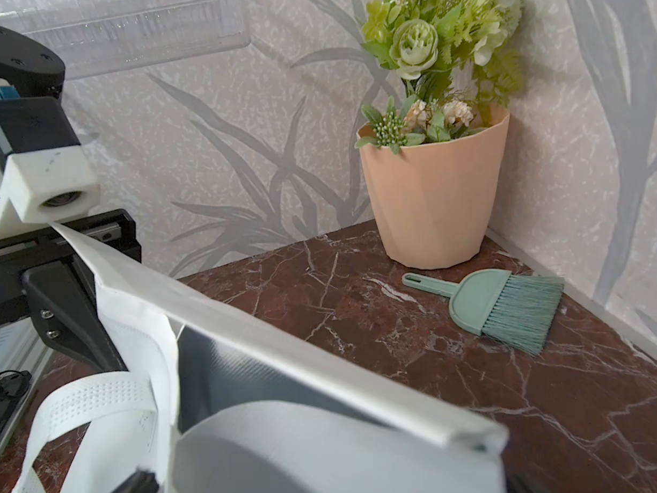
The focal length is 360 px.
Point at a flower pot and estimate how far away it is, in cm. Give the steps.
Pixel: (433, 185)
Edges: (375, 216), (498, 177)
Size in the image = √((498 - 375)² + (216 - 177)²) = 129 px
Physical size ≈ 16.7 cm
Depth = focal length × physical size / size in the image = 360 × 16.7 / 129 = 46.6 cm
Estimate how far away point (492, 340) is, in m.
0.417
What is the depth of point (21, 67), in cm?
22.0
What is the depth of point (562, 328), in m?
0.412
